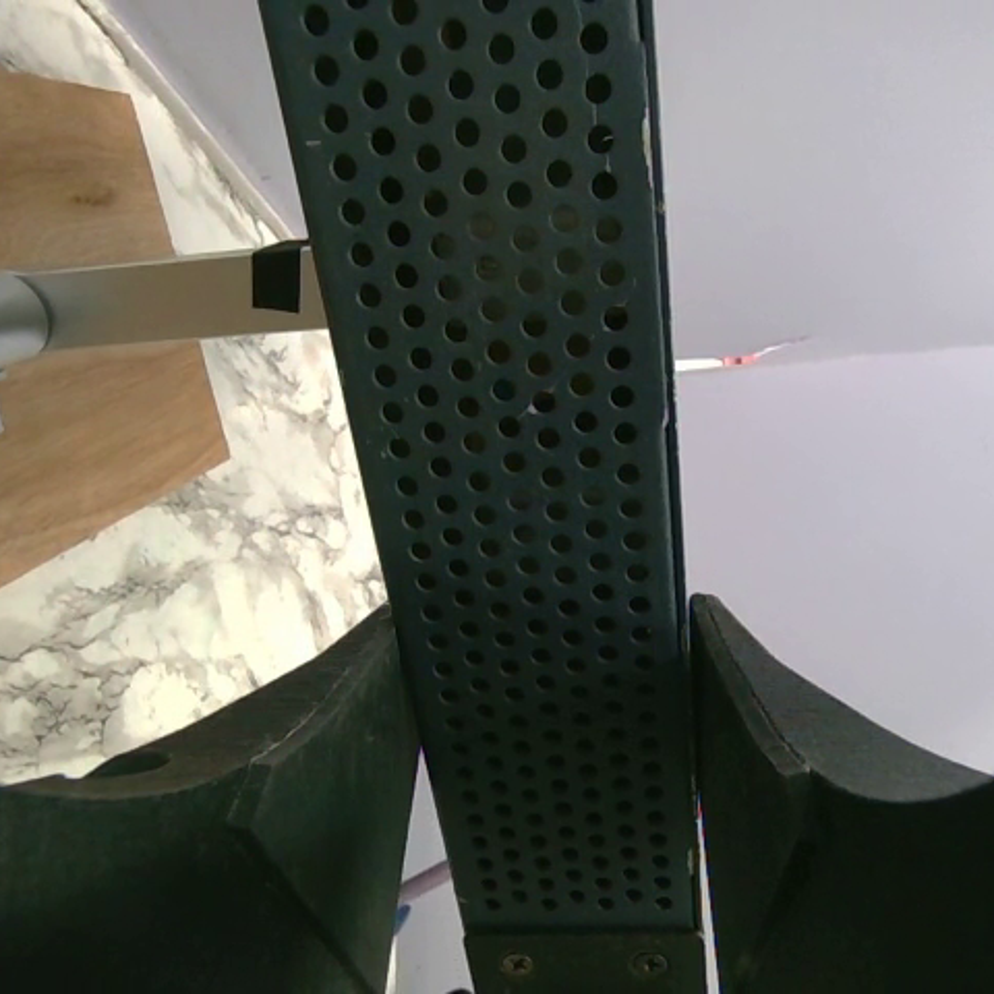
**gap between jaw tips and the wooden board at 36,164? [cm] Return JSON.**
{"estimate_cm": 40.7}

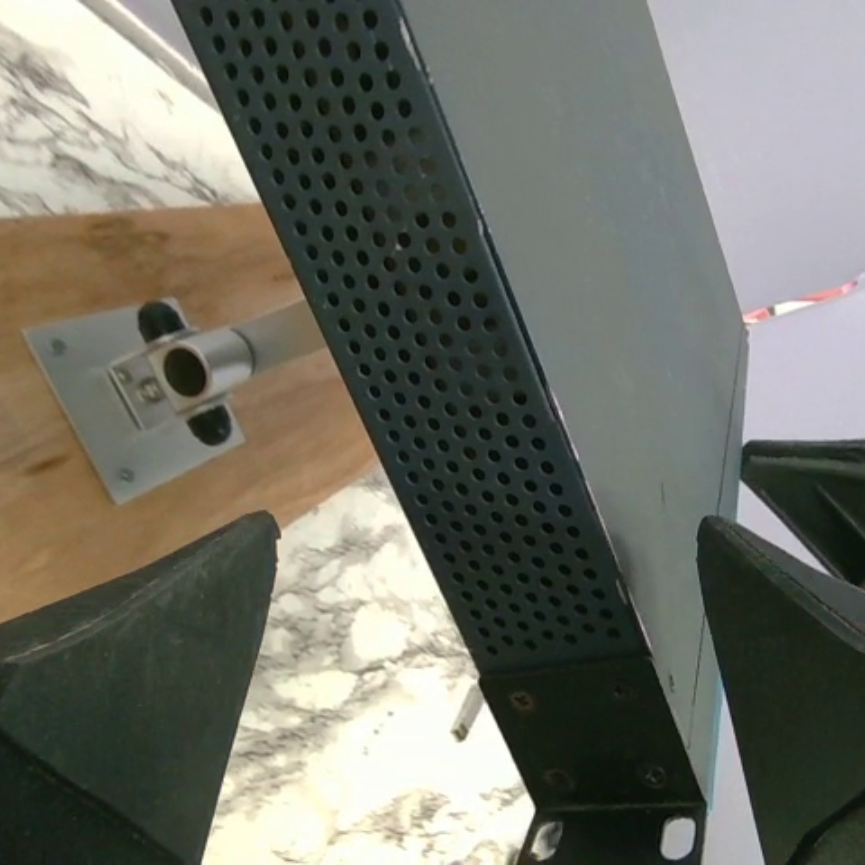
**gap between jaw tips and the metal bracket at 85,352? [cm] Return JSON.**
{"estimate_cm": 33.1}

